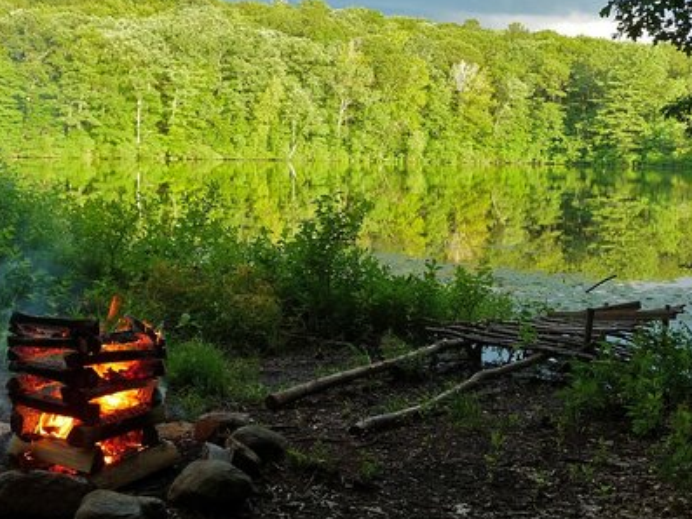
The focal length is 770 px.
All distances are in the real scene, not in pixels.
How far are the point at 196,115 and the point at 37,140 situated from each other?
39.6 feet

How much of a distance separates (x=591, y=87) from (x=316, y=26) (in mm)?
28629

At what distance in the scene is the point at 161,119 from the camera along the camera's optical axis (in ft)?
191

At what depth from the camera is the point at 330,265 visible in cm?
1074

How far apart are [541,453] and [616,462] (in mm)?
554

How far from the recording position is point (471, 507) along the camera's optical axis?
484 cm

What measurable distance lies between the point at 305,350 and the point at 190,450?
175 inches

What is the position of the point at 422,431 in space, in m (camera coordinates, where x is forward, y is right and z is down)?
(6.49, 0.65, 1.46)

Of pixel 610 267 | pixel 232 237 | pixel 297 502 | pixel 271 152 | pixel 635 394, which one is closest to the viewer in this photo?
pixel 297 502

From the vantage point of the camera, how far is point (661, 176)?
58.3 meters

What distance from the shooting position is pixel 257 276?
10.4 metres

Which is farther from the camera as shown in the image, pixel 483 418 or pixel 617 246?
pixel 617 246

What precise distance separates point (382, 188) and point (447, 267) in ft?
78.5

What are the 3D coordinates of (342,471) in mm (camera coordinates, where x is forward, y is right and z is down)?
(5335, -24, 1483)

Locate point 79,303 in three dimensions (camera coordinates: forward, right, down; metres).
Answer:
(10.11, -3.49, 0.58)

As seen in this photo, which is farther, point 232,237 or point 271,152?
point 271,152

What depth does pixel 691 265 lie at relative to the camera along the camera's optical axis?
1941 centimetres

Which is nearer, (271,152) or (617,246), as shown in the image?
(617,246)

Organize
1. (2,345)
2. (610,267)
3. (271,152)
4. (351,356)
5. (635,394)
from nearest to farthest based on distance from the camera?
(635,394) → (2,345) → (351,356) → (610,267) → (271,152)

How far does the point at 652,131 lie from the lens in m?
70.3

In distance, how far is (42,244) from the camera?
11.6m

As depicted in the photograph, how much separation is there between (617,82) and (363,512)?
7735cm

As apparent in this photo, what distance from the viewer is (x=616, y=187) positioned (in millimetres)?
47391
